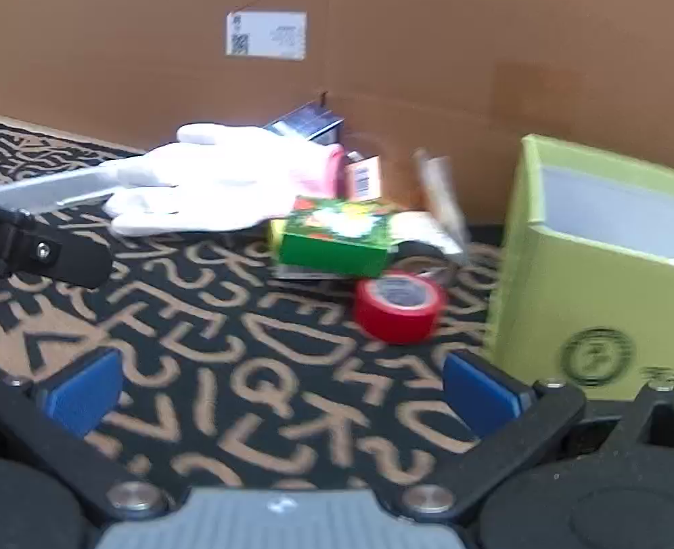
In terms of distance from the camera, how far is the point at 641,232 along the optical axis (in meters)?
0.322

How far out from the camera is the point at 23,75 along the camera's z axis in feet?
1.739

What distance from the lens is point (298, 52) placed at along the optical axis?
397 millimetres

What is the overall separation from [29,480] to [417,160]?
1.266ft

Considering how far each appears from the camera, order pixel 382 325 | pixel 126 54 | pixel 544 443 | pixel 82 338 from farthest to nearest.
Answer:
pixel 126 54, pixel 382 325, pixel 82 338, pixel 544 443

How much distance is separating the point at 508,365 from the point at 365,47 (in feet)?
0.904

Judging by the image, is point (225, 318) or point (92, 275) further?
point (225, 318)

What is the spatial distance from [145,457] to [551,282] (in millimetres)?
176

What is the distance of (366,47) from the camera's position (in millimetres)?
377

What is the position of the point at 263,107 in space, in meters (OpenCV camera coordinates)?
(-0.064, -0.149, 0.430)

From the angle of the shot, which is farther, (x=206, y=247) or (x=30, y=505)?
(x=206, y=247)

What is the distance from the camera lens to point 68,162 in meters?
0.430

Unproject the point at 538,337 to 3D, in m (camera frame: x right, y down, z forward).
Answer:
(0.091, 0.030, 0.214)

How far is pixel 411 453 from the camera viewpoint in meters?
0.196

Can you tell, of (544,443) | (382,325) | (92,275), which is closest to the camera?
(544,443)

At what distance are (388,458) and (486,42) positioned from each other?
30.5 cm

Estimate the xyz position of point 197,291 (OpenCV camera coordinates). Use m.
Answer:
(-0.079, 0.010, 0.279)

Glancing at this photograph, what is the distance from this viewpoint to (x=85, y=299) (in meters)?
0.253

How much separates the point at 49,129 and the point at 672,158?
2.192 ft

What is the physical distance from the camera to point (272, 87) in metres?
0.419

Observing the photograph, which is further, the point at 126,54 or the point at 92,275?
the point at 126,54

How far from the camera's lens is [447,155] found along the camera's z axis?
0.395 metres

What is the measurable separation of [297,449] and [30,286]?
0.601ft
